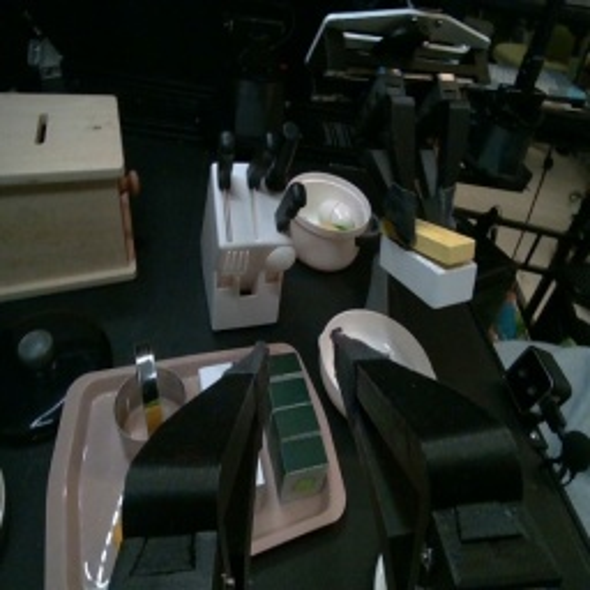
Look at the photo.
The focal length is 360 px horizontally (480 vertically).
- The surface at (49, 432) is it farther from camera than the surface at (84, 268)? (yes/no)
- No.
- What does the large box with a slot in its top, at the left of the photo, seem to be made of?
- Light wood
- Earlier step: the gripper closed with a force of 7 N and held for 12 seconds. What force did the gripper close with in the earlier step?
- 7 N
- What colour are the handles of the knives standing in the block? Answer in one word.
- Black
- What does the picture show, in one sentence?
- A black two-fingered gripper reaches over a dark table holding a tray with a metal cup and green boxes, a knife block, bowls and a wooden box.
